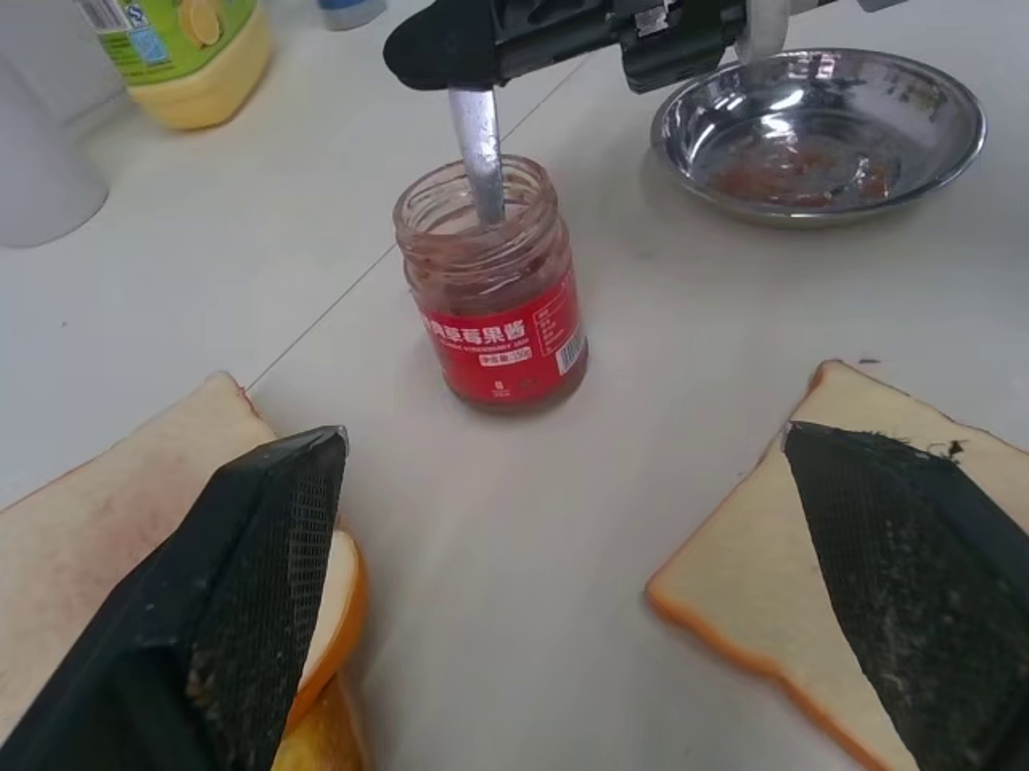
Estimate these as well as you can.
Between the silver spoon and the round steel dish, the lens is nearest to the silver spoon.
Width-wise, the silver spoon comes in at 0.012 m.
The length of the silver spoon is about 0.040 m.
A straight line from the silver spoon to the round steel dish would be 0.216 m long.
